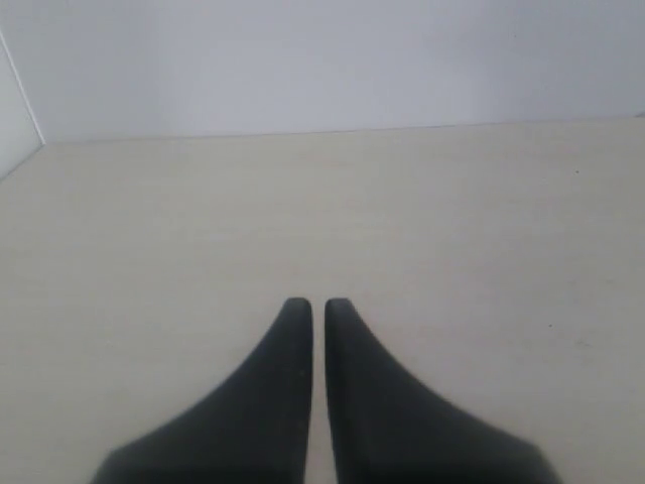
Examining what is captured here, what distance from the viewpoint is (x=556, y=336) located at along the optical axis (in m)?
0.338

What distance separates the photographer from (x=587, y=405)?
0.963 feet

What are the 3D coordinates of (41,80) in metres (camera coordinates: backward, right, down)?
(-0.588, -0.327, -0.163)

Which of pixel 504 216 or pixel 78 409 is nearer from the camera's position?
pixel 78 409

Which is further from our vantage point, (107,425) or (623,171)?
(623,171)

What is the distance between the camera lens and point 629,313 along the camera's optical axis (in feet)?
1.156

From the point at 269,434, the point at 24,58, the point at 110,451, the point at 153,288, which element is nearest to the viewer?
the point at 269,434

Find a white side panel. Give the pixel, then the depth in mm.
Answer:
(15, 121), 594 mm

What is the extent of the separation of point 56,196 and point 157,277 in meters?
0.208

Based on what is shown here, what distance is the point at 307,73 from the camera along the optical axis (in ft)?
1.910

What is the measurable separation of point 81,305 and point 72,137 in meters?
0.323

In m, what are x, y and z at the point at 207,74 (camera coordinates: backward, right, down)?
(-0.582, -0.133, -0.170)

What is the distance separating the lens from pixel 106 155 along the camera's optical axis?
0.618m

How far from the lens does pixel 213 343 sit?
13.76 inches

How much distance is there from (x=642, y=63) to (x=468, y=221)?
1.047 feet

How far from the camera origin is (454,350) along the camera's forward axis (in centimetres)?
33.2

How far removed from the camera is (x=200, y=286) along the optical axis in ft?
1.314

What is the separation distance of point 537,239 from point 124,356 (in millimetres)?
341
